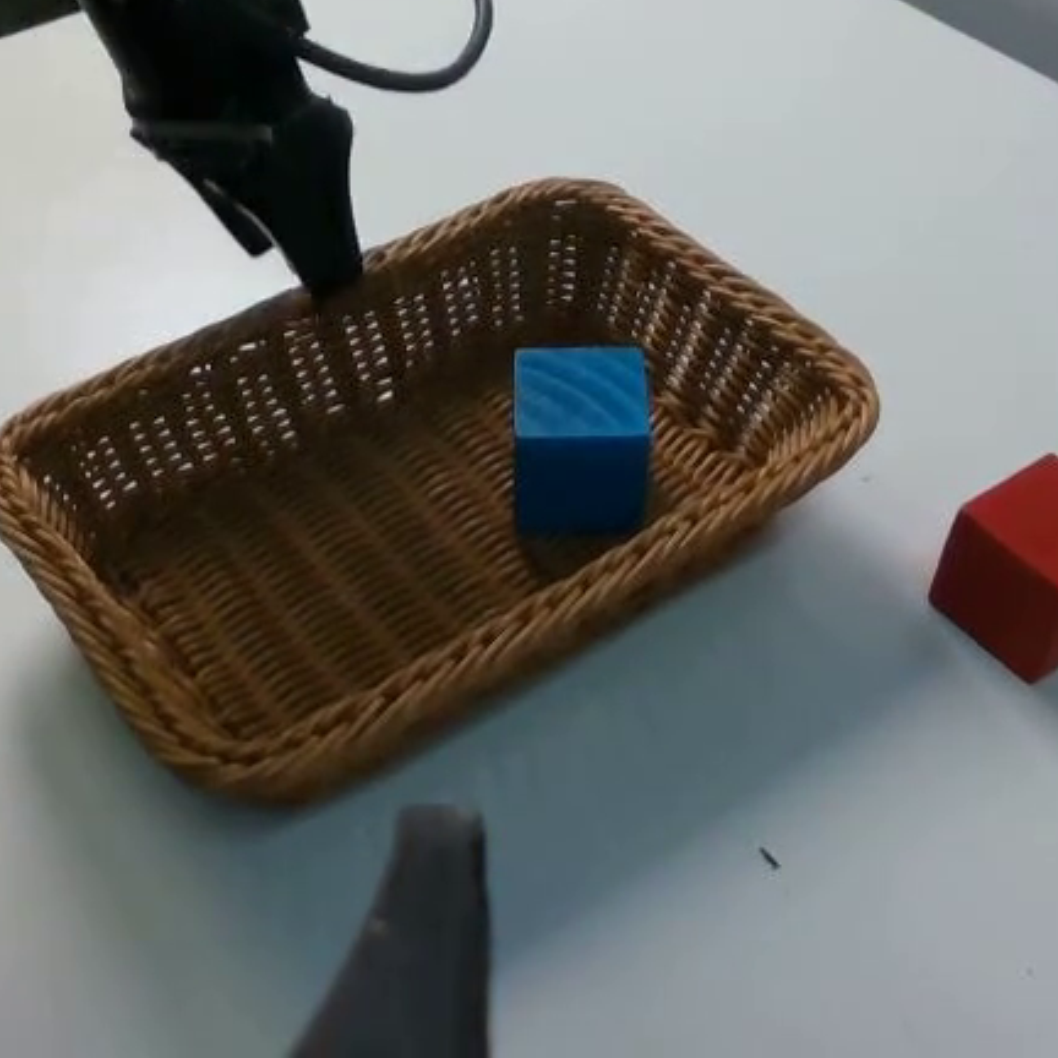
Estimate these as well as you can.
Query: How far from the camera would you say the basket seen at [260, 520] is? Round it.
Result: I'd estimate 0.59 m.
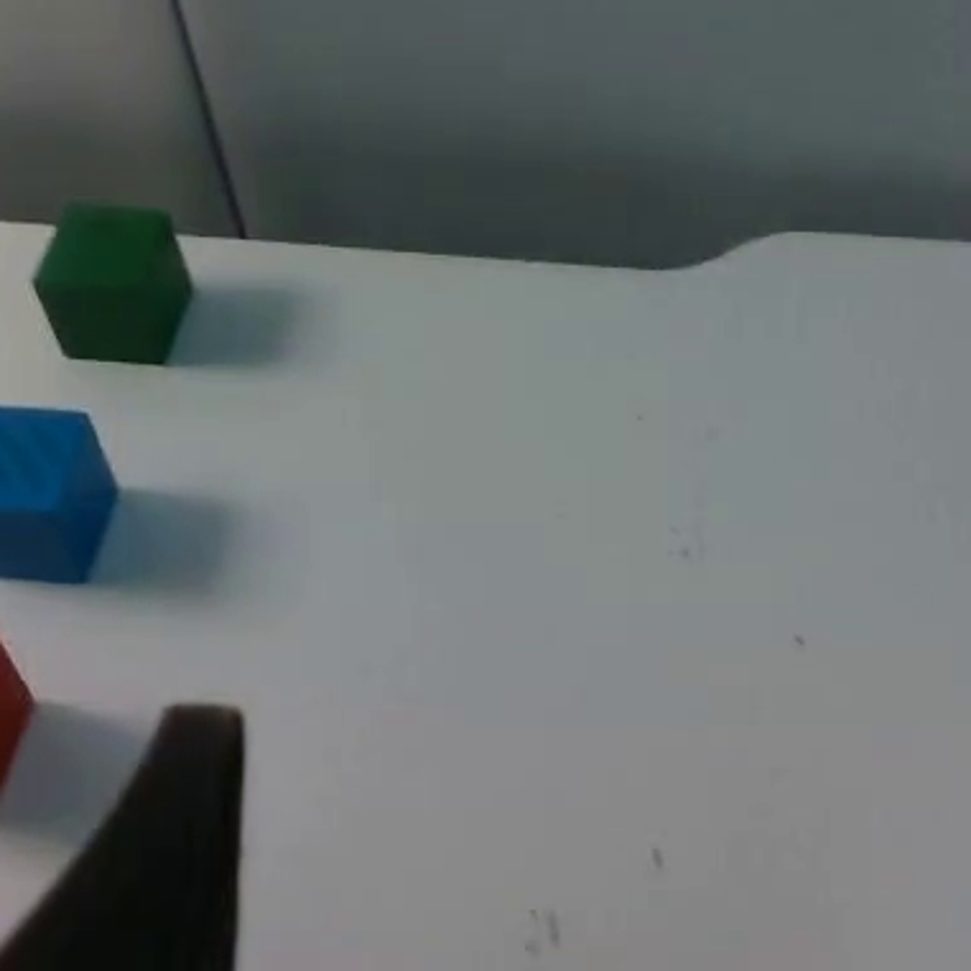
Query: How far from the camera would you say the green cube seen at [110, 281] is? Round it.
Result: I'd estimate 0.67 m.
